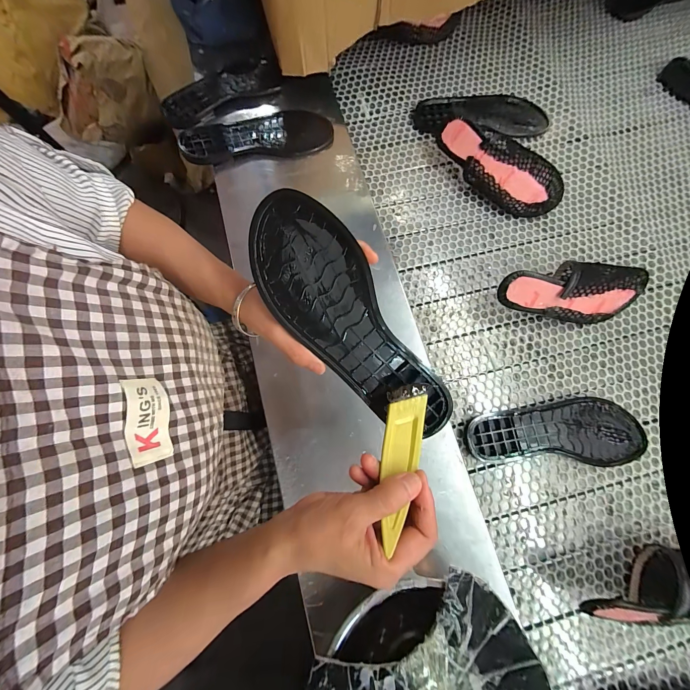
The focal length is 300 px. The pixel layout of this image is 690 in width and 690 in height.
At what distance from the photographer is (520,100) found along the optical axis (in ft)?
1.928

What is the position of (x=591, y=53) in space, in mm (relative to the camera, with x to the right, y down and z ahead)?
(527, -624, 638)

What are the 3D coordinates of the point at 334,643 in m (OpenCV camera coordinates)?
(-0.011, 0.302, 0.302)

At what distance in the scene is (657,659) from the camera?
0.378 m

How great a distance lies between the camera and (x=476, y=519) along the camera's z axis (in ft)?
1.337

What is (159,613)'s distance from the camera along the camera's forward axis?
0.235 m

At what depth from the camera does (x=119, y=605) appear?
18.6 cm

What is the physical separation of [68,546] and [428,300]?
47.4 centimetres

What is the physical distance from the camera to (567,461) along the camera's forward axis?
432 millimetres

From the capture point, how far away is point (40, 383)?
0.567 feet

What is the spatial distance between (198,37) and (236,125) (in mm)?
214

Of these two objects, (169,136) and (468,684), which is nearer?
(468,684)

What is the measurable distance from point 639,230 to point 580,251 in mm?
114

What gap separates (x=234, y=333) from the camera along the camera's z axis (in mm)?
516

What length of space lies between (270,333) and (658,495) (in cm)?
57.7

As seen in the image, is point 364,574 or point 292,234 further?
point 292,234

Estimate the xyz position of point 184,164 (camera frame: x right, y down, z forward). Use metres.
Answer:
(-0.710, -0.796, 1.318)

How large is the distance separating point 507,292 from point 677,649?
0.502 meters

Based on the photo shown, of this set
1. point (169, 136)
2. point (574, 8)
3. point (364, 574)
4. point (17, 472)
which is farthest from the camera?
point (169, 136)

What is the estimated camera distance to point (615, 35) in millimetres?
649

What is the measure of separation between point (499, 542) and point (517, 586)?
55 mm

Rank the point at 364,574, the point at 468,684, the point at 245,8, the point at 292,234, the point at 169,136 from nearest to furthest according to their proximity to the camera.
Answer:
1. the point at 364,574
2. the point at 292,234
3. the point at 468,684
4. the point at 245,8
5. the point at 169,136
